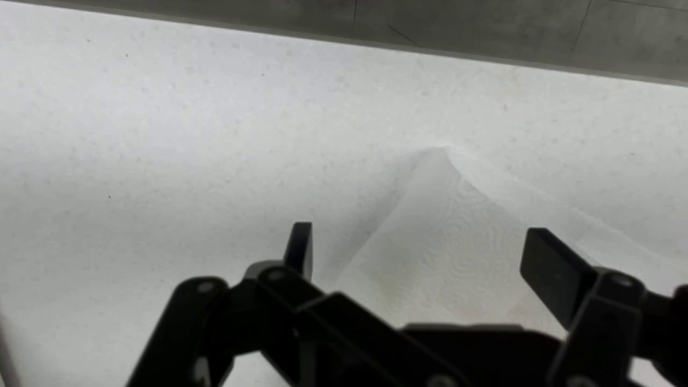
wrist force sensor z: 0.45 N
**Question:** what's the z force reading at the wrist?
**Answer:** It's reading 0.45 N.

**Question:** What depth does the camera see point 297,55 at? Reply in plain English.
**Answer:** It's about 24.9cm away.

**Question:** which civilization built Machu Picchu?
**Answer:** The Inca built it in the 15th century.

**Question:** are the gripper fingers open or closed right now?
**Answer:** They're open, with a wide gap between them.

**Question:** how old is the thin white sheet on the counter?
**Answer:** can't tell from a photo

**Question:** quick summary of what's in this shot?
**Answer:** A black two-fingered gripper is over a pale speckled surface with a thin, whitish, tissue-like sheet on it, and a strip of grey floor shows along the top.

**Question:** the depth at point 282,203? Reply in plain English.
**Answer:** About 29.8cm from the camera.

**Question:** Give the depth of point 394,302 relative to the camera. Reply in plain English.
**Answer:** 33.0cm or so.

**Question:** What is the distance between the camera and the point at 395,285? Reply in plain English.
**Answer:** Roughly 32.4cm from the viewpoint.

